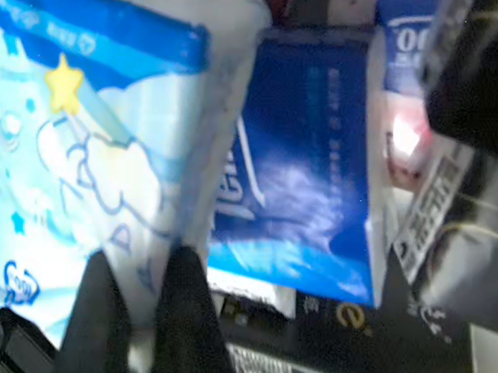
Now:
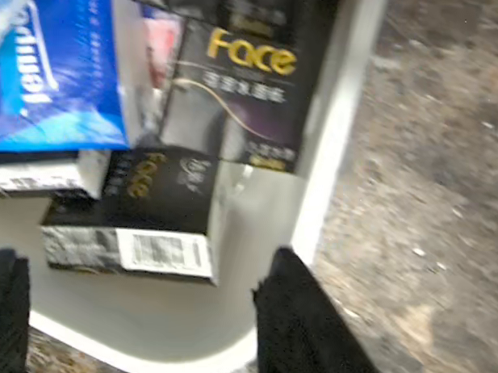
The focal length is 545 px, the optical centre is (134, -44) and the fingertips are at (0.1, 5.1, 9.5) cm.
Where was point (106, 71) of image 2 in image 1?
[350, 198]
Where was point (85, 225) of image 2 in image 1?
[276, 354]
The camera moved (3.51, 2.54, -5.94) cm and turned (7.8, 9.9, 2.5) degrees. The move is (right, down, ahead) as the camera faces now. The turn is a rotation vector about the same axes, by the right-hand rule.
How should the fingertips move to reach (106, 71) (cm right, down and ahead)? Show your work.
Match in image 1: (350, 198)
Lens distortion: small
Without the rotation = (350, 198) rotated by (-7.8, -9.9, -2.5) degrees = (270, 268)
Parallax in y = 268 - 71 = 197 px
Pixels from centre = 268 - (-44) = 312 px
Depth = (focal length * move down - pixels from centre * move ahead) / parallax = (545 * 2.54 - 312 * (-5.94)) / 197 = (1384.3 - (-1853.28)) / 197 = 3237.58 / 197 = 16.4 cm
Right of the camera ~ -0.8 cm
Down from the camera ~ 3.2 cm
Offset = (right, down, depth) - fingertips = (-0.8, 3.2, 16.4) - (0.1, 5.1, 9.5) = (-0.9, -1.9, 6.9) cm
Would the fingertips close on that exact spot? no
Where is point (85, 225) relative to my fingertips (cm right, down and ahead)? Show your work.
Match in image 1: (276, 354)
Lens distortion: small
Without the rotation = (276, 354) rotated by (-7.8, -9.9, -2.5) degrees = (209, 459)
Parallax in y = 459 - 225 = 234 px
Pixels from centre = 459 - (-44) = 503 px
Depth = (focal length * move down - pixels from centre * move ahead) / parallax = (545 * 2.54 - 503 * (-5.94)) / 234 = (1384.3 - (-2987.82)) / 234 = 4372.12 / 234 = 18.7 cm
Right of the camera ~ -1.7 cm
Down from the camera ~ 8.6 cm
Offset = (right, down, depth) - fingertips = (-1.7, 8.6, 18.7) - (0.1, 5.1, 9.5) = (-1.8, 3.5, 9.2) cm
Would the fingertips close on that exact spot? no
